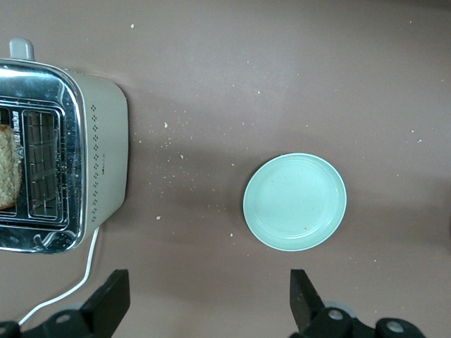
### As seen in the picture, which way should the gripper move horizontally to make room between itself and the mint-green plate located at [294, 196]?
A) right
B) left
B

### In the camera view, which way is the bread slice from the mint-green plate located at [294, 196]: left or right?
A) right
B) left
B

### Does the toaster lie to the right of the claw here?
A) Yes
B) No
B

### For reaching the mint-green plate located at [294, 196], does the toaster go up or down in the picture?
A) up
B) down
B

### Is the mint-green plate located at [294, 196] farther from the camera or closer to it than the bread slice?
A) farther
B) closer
A

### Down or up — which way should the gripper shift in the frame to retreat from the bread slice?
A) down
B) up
A

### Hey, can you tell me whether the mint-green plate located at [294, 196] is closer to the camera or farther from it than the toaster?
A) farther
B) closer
A

